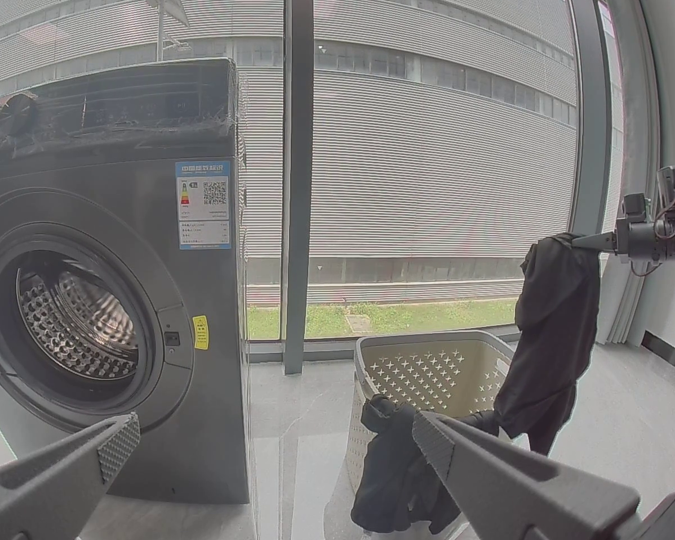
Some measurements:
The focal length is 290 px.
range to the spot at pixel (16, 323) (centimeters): 32.6
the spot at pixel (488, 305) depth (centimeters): 138.1
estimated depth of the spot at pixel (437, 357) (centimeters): 72.7
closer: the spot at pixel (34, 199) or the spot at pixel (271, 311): spot at pixel (34, 199)
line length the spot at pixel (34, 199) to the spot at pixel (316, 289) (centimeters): 94.0
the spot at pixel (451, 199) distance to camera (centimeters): 114.4
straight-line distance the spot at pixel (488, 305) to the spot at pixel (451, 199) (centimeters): 57.3
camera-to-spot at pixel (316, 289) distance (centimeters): 111.9
